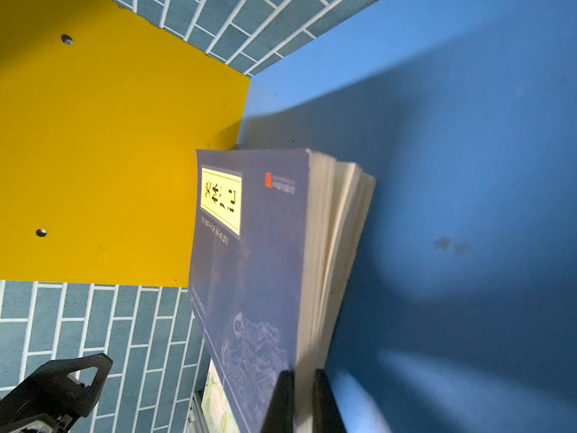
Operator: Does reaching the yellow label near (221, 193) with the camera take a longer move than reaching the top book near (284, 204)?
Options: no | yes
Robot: yes
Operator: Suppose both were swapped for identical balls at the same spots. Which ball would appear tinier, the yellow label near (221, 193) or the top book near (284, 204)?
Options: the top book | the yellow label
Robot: the yellow label
